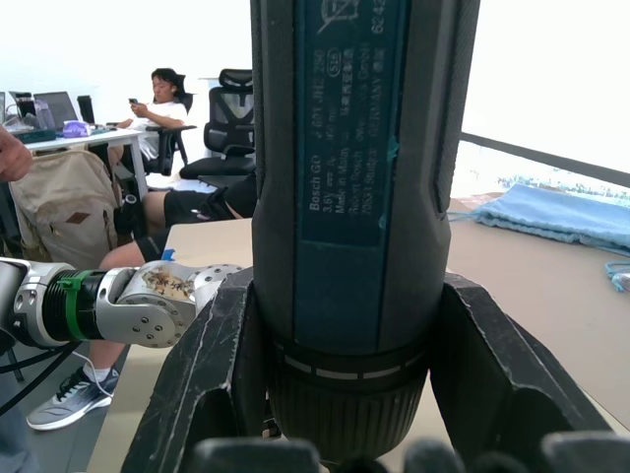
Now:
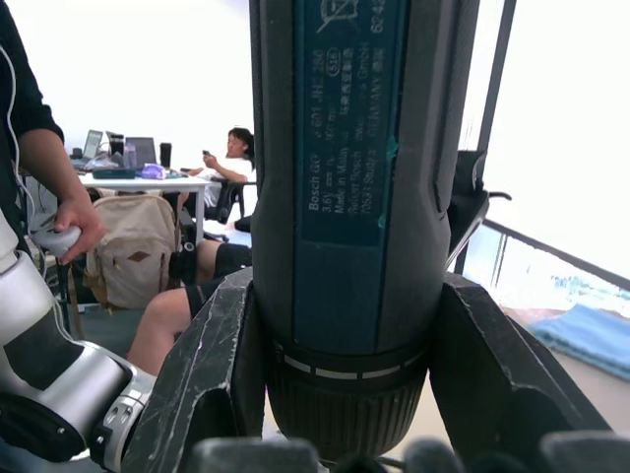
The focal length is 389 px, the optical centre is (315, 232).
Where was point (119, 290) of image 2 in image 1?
[65, 256]
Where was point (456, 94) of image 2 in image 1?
on the gripper
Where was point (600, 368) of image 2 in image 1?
[539, 234]
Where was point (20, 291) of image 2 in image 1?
out of view
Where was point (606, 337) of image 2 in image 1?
[543, 207]
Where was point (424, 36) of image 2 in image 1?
on the gripper
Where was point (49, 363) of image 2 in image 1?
out of view
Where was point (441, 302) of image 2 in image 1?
on the gripper
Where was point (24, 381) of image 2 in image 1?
out of view
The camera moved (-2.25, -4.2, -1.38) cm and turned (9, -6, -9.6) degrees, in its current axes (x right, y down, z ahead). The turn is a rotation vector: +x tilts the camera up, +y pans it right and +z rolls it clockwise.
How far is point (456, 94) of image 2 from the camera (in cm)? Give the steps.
In image 1: it moves with the camera, so can't triangulate
Depth ≈ 6.0 cm
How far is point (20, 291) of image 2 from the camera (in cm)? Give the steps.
In image 1: out of view, so can't triangulate
Depth ≈ 25.6 cm
